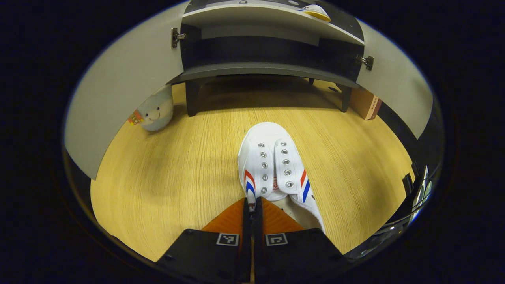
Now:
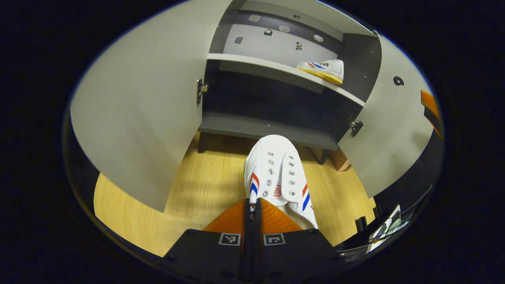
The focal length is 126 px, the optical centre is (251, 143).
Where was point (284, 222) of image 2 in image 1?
on the gripper
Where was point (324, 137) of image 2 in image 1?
[337, 74]
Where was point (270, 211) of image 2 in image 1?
on the gripper
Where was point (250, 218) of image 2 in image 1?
on the gripper
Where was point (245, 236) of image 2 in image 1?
on the gripper
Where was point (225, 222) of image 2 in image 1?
on the gripper
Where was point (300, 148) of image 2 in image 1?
[314, 97]
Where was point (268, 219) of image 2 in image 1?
on the gripper
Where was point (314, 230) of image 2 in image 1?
on the gripper
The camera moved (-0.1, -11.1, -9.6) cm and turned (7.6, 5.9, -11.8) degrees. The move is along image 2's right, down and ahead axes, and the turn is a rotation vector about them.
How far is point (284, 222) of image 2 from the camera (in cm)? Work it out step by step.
Same point in image 1: it moves with the camera, so can't triangulate
Depth ≈ 8.2 cm
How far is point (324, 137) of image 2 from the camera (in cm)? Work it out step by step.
Same point in image 1: (337, 74)
Lens distortion: too large to triangulate
Depth ≈ 38.5 cm
